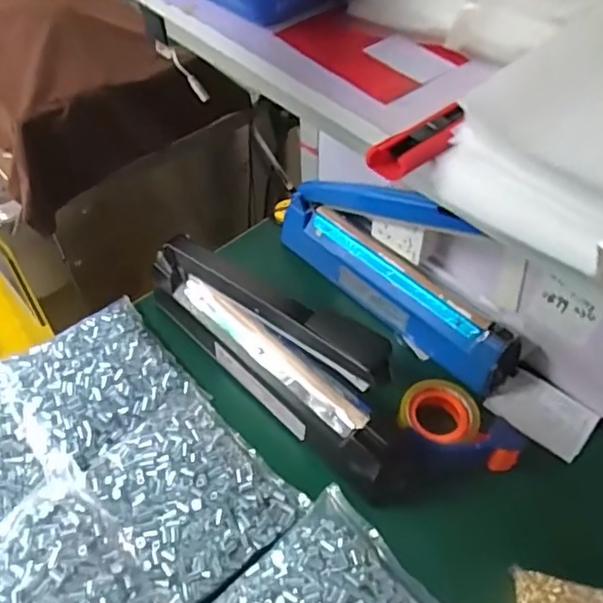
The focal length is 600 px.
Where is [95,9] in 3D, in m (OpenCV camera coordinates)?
(-0.333, -0.472, 0.949)

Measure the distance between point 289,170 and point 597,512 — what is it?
2.285ft

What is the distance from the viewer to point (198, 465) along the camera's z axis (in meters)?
0.70

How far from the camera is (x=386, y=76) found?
483mm

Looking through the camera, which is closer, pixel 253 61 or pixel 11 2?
pixel 253 61

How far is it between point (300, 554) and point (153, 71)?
0.68 metres

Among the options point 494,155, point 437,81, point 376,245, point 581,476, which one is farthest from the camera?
point 376,245

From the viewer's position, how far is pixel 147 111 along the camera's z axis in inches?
35.87

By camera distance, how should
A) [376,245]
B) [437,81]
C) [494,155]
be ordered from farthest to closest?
[376,245], [437,81], [494,155]

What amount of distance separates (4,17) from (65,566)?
2.514ft

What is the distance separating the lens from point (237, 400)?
0.82m

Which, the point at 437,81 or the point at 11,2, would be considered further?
the point at 11,2

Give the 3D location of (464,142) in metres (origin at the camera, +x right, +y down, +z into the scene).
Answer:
(0.104, -0.101, 0.380)

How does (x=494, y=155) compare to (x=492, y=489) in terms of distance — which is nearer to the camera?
(x=494, y=155)

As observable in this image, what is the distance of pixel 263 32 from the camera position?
0.53m

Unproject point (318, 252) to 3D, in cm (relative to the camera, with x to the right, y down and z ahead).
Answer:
(2.5, -7.4, 90.0)

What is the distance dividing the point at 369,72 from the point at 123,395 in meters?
0.50

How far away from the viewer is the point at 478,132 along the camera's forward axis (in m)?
0.38

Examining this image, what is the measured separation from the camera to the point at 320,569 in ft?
2.08

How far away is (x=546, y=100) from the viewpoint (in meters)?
0.37

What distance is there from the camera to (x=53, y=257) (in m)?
1.12

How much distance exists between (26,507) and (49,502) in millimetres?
23

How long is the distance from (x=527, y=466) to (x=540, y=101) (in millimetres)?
510
